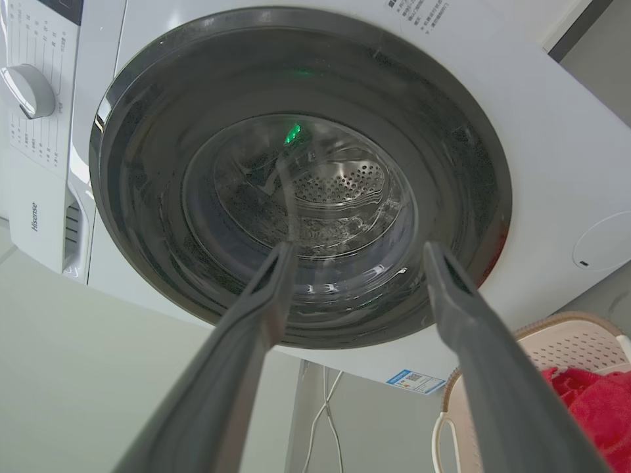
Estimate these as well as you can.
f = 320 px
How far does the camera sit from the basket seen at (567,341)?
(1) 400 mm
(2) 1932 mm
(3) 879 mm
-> 1
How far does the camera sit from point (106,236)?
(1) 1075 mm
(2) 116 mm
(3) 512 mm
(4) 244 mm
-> 3
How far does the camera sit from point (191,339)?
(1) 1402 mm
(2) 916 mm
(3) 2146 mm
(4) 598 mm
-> 1
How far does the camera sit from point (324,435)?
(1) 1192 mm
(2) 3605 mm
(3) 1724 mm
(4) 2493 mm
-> 1
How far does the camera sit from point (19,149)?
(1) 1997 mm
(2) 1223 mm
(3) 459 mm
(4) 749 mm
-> 3
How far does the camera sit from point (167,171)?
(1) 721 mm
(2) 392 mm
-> 2
